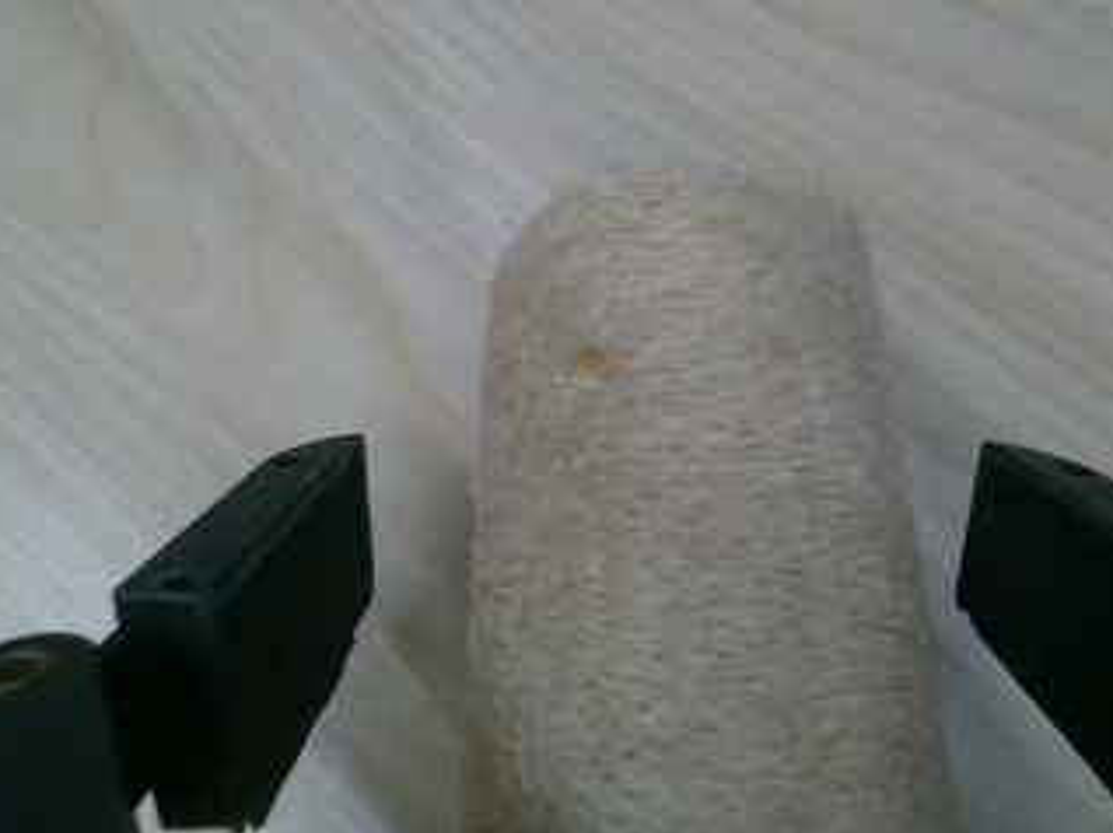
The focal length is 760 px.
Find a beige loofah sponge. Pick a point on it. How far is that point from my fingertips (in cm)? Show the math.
Where the fingertips would meet: at (650, 478), depth ~ 11.2 cm
Beige loofah sponge: at (701, 656), depth ~ 6.2 cm
Ahead = object depth - fingertip depth = 6.2 - 11.2 = -5.0 cm
Right of the fingertips ~ 0.0 cm
Down from the fingertips ~ 1.1 cm
Distance = sqrt(ahead**2 + right**2 + down**2) = sqrt((-5.0)**2 + 0.0**2 + 1.1**2) = 5.1 cm
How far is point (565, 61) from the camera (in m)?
0.140
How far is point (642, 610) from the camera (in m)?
0.064
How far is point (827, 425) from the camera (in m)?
0.069
